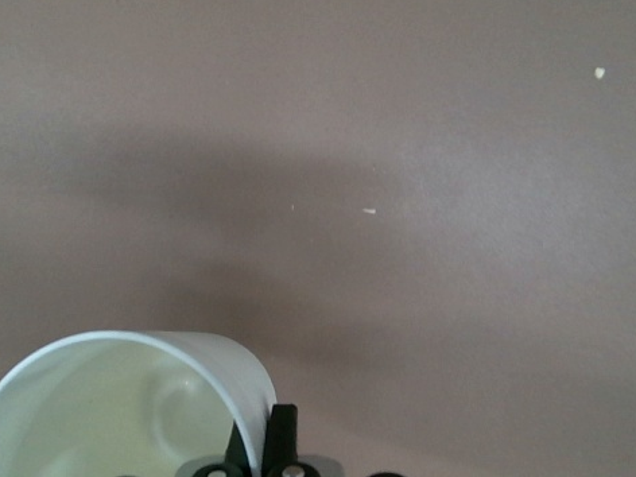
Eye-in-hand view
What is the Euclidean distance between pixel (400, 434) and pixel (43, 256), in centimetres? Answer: 21.5 cm
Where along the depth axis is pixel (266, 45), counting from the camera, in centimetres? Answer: 26.2 cm
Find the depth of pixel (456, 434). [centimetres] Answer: 27.0 cm
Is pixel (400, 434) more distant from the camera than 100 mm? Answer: yes
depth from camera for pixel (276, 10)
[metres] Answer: 0.261 m
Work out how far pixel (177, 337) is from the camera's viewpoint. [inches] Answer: 6.3 in
